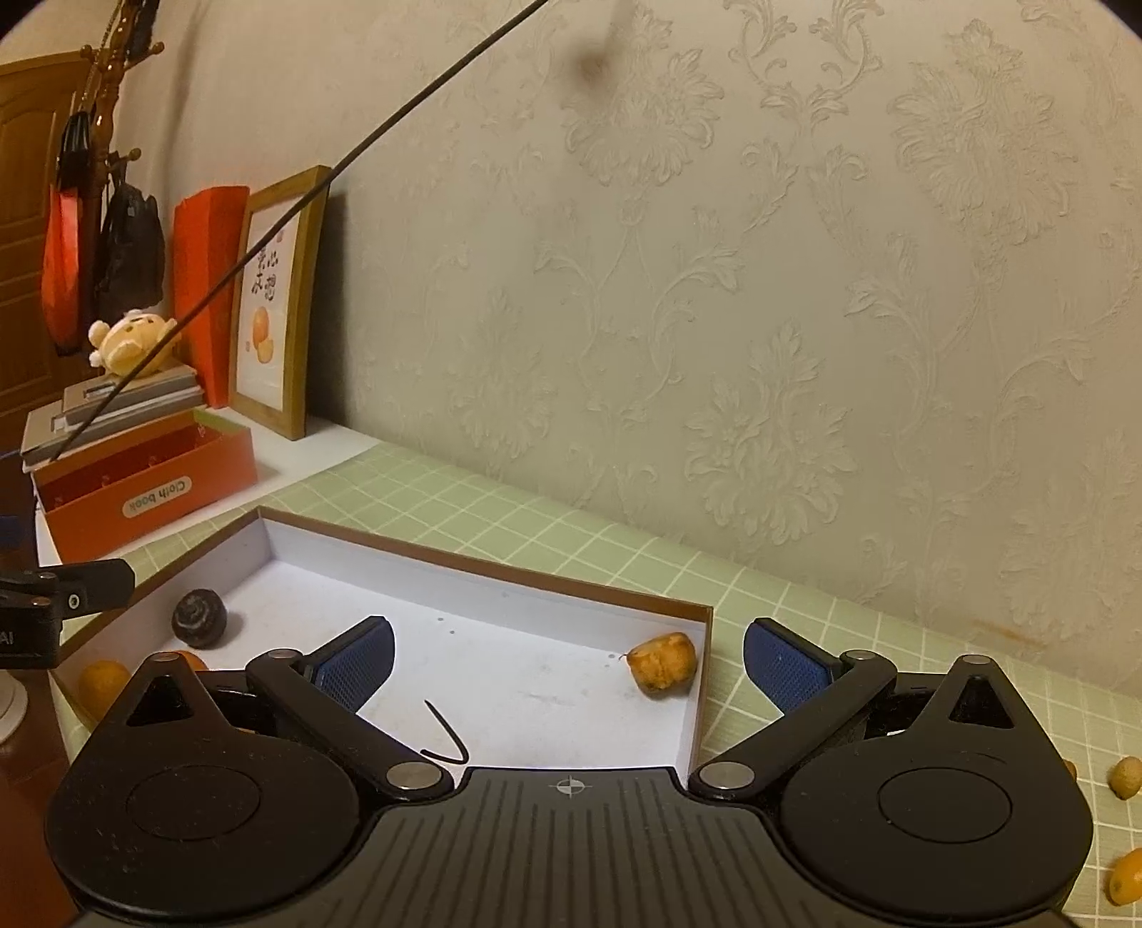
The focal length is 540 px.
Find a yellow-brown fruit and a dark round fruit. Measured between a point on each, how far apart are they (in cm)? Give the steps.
Yellow-brown fruit: at (661, 664), depth ~ 26.7 cm
Dark round fruit: at (200, 618), depth ~ 26.8 cm
Gap across the image ~ 27.9 cm
Depth gap = 26.8 - 26.7 = 0.1 cm
Total distance = sqrt(gap across the image**2 + depth gap**2) = sqrt(27.9**2 + 0.1**2) = 27.9 cm
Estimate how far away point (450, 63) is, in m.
0.409
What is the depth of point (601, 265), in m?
0.411
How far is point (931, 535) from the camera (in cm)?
32.9
